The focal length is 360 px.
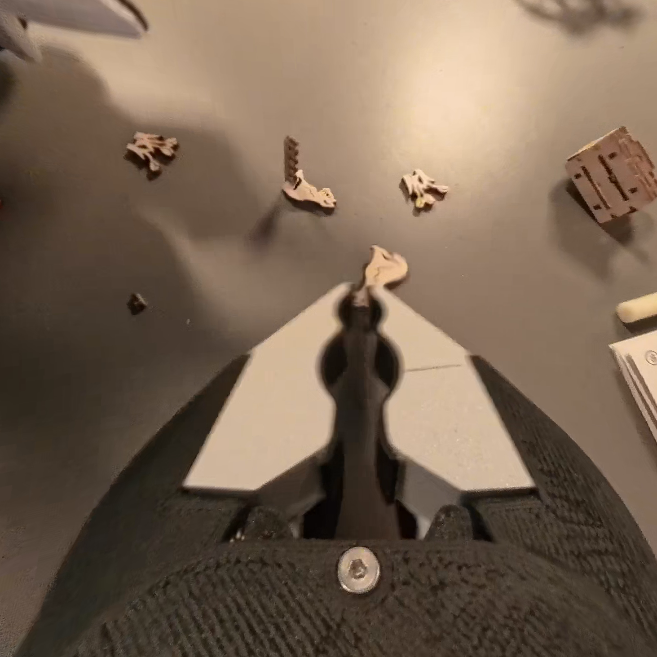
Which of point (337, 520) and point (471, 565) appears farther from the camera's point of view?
point (337, 520)

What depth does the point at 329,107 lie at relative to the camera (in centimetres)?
18.4

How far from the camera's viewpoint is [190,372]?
0.491ft

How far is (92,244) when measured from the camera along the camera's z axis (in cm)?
16.3

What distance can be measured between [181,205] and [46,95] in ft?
0.285

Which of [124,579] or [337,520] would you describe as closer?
[124,579]

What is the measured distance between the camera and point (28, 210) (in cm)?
16.7

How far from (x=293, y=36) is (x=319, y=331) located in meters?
0.184

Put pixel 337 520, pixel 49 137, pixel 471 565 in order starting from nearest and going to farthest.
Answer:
1. pixel 471 565
2. pixel 337 520
3. pixel 49 137

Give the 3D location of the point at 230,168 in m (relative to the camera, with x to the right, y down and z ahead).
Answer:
(-0.045, -0.076, 0.174)

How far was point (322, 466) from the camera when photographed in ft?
0.234

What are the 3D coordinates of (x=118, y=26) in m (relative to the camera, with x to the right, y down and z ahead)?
(-0.048, -0.070, 0.087)

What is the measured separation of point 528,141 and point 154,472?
219mm

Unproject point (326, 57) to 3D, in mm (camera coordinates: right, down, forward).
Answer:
(1, -147, 193)

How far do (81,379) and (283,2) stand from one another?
8.67 inches

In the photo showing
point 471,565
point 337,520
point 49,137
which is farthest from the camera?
point 49,137

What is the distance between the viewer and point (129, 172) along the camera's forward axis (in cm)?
17.2

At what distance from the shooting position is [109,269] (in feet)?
0.526

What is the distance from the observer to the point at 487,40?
199 mm

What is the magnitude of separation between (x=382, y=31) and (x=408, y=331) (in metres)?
0.195

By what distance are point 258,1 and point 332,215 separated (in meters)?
0.139

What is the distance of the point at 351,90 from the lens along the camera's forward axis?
0.615 ft
